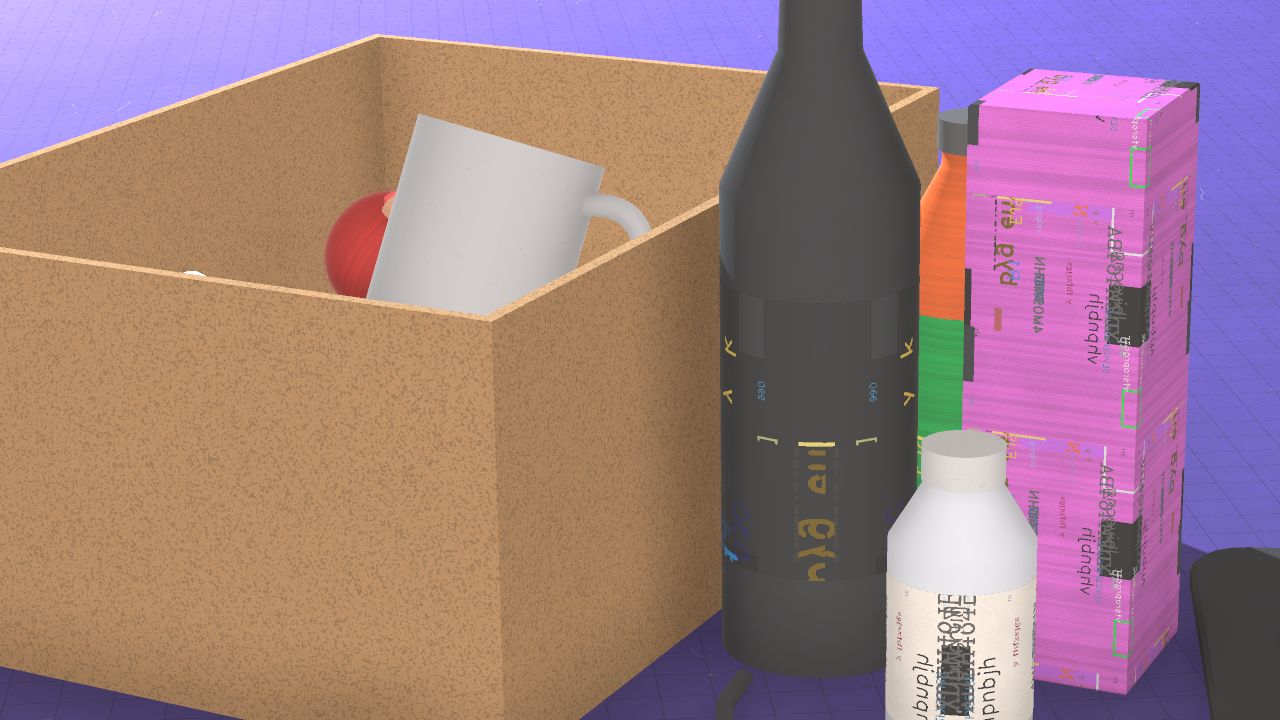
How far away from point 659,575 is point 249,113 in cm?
35.7

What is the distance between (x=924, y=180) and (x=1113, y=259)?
279mm

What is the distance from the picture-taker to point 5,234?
49.91 inches

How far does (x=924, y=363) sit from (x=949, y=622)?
19.3cm

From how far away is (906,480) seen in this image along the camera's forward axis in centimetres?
116.6

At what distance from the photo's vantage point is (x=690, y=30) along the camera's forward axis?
7.736ft

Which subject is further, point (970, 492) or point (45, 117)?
point (45, 117)

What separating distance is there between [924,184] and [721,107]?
4.33 inches

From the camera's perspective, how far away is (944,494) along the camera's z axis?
42.17 inches

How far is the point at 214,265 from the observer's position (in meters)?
1.404

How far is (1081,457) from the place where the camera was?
44.56 inches

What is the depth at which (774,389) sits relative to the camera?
1141mm

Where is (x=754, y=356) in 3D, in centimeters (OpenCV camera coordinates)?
(4.3, -0.1, 114.3)

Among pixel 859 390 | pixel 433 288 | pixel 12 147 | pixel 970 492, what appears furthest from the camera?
pixel 12 147

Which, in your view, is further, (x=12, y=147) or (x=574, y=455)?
(x=12, y=147)

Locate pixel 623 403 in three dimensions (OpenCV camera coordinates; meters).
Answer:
(-0.006, 0.016, 1.138)

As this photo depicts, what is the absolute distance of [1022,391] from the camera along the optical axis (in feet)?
3.723
